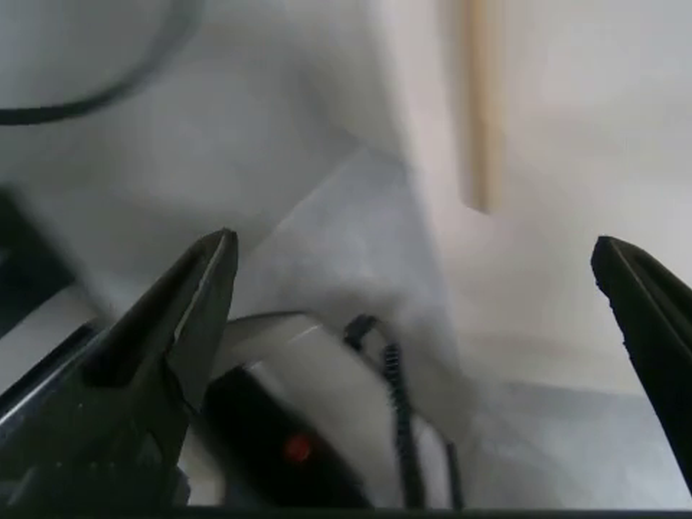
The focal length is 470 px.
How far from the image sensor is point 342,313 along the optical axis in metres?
0.861

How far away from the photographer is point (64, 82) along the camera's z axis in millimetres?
634

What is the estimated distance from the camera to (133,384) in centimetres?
9.5

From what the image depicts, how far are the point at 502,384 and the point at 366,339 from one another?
0.759 feet

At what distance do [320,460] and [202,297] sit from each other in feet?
1.890

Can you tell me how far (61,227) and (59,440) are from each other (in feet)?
2.533

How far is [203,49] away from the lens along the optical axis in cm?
70.8

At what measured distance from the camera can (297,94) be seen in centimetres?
85.5

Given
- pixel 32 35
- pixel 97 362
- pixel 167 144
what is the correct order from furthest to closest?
pixel 167 144 → pixel 32 35 → pixel 97 362

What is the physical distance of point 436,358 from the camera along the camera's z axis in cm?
76.8

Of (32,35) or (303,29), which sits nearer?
(32,35)

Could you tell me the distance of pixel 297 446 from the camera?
25.05 inches

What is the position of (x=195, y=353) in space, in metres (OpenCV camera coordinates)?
(-0.035, 0.022, 0.113)

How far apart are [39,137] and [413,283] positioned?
59.3 cm

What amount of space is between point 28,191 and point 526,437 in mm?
790

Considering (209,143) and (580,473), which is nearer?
(580,473)

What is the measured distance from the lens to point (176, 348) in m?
0.106

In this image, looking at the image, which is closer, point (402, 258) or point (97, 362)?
point (97, 362)

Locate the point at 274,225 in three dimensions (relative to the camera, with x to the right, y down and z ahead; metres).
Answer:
(-0.146, -0.071, 1.006)

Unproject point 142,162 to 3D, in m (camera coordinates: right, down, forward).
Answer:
(-0.315, -0.152, 0.762)

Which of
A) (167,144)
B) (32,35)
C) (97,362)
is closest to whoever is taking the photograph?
(97,362)

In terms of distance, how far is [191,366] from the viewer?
0.111 metres

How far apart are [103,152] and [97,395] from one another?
721 millimetres
